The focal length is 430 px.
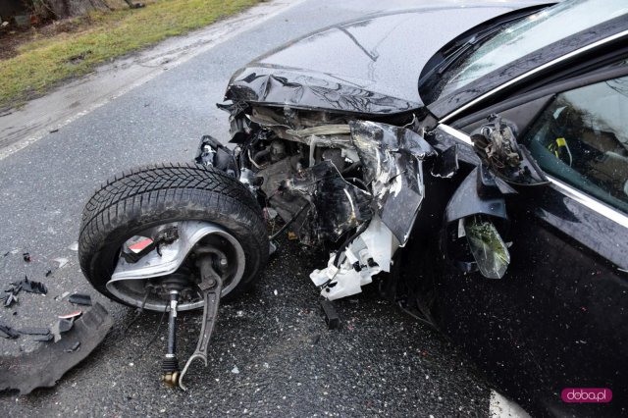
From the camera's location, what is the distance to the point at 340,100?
6.06 feet

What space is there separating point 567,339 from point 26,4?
902 cm

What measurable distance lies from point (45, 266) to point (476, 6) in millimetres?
3239

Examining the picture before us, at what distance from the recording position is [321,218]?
6.58 ft

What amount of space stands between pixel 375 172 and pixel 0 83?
501cm

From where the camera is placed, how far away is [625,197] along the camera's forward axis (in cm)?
125

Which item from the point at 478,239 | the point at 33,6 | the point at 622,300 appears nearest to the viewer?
the point at 622,300

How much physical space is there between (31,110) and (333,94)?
3.79m

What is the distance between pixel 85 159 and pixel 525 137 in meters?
3.30

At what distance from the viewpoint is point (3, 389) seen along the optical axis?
1808mm

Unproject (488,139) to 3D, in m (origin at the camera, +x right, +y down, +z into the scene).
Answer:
(0.56, -0.22, 1.37)

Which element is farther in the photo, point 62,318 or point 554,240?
point 62,318

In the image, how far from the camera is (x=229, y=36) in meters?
5.97

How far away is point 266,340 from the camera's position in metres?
2.05

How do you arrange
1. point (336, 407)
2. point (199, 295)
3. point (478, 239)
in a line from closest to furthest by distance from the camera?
point (478, 239) → point (336, 407) → point (199, 295)

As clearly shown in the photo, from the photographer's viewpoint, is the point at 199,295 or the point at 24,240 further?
the point at 24,240

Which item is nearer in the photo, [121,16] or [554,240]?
[554,240]

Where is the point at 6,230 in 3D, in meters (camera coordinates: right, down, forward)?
(-2.00, 0.14, 2.79)

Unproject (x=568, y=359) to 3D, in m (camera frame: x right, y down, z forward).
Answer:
(0.80, 0.47, 1.35)

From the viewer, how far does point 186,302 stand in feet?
6.97

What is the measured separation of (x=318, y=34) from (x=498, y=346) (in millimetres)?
2015

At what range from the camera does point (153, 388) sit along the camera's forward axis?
1876 millimetres

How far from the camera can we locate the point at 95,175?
3312 mm
